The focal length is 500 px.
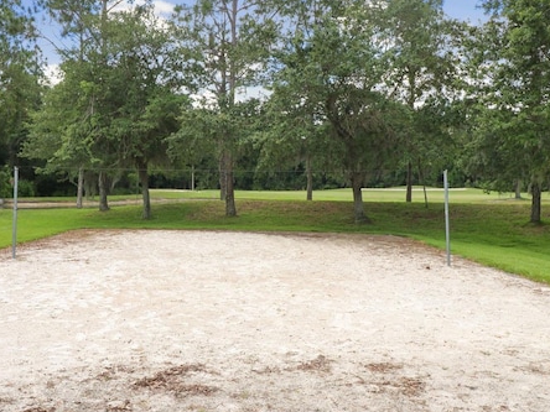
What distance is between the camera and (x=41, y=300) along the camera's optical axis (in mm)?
7256

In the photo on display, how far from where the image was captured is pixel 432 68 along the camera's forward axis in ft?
68.3

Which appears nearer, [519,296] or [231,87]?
[519,296]

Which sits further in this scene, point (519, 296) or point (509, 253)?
point (509, 253)

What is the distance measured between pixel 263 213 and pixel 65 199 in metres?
20.1

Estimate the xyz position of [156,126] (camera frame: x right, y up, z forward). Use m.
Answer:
(-5.07, 3.39, 21.42)

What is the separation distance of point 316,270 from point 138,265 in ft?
12.2

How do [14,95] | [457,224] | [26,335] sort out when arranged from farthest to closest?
[14,95]
[457,224]
[26,335]

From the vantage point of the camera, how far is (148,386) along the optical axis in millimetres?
4068

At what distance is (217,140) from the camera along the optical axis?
790 inches

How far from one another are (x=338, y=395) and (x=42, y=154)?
92.2 feet

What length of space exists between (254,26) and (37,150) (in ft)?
50.5

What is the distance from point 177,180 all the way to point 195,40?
29879 mm

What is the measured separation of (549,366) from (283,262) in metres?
6.70

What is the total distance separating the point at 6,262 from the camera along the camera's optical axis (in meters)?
10.7

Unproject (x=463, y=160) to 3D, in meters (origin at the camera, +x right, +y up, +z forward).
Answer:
(8.47, 2.06, 22.72)

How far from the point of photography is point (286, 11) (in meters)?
21.4

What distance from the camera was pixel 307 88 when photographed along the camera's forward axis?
17.7m

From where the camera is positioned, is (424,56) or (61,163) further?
(61,163)

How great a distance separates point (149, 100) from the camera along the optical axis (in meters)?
20.8

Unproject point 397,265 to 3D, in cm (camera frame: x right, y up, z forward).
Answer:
(266, -130, 1101)

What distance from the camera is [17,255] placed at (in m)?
11.8

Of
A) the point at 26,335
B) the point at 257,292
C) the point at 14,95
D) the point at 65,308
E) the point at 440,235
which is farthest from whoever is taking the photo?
the point at 14,95
